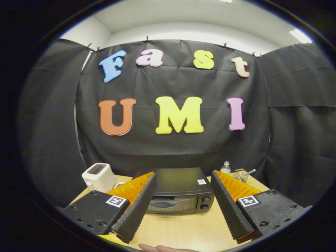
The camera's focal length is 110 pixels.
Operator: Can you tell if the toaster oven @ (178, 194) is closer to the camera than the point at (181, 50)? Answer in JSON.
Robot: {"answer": true}
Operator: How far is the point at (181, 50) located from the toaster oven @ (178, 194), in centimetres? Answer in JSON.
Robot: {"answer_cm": 113.0}
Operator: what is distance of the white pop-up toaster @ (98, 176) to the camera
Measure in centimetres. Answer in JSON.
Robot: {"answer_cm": 44.6}
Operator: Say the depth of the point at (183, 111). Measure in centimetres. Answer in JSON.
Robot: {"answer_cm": 79.0}
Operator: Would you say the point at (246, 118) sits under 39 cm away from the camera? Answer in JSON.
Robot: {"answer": false}
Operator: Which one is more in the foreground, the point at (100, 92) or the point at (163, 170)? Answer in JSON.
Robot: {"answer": "point at (163, 170)"}
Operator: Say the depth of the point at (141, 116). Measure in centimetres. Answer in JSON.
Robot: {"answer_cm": 79.1}
